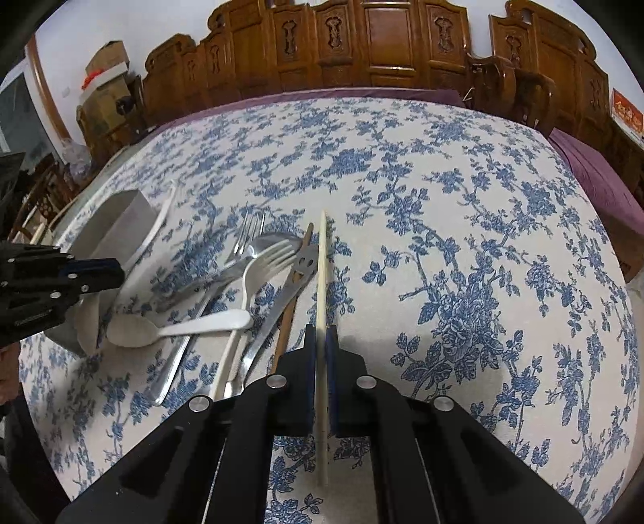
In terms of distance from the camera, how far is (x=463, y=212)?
0.196 m

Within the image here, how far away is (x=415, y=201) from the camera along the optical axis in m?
0.212

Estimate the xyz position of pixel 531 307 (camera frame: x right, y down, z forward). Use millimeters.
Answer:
(156, 27, 134)

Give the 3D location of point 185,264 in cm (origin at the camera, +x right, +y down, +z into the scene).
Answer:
(-13.0, -0.7, 21.4)

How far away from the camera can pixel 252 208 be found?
9.56 inches

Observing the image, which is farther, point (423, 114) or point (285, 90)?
point (285, 90)

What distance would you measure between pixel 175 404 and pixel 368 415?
146 mm

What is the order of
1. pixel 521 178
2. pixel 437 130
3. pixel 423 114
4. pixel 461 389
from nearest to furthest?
pixel 461 389 → pixel 521 178 → pixel 437 130 → pixel 423 114

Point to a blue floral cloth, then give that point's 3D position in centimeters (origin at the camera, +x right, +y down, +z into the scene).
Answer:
[443, 242], at (9.8, -2.4, 18.0)

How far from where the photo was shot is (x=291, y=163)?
0.930 feet

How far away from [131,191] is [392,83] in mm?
1062

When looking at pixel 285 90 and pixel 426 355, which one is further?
pixel 285 90

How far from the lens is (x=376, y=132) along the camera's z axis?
308 mm

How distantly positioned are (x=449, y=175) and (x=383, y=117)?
7.53 inches

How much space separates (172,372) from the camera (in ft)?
0.497

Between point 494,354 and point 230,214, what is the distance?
263 millimetres

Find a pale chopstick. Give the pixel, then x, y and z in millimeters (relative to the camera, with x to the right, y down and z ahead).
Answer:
[321,282], at (0, 7, 166)

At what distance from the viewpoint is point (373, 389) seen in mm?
74

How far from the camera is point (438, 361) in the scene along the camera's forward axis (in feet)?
0.430

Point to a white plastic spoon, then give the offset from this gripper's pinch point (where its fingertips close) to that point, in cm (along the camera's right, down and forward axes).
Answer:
(181, 329), offset (-10.7, 0.7, 3.5)

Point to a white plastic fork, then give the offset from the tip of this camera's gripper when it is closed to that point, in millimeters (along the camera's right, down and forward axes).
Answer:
(258, 266), offset (-50, -41, 60)
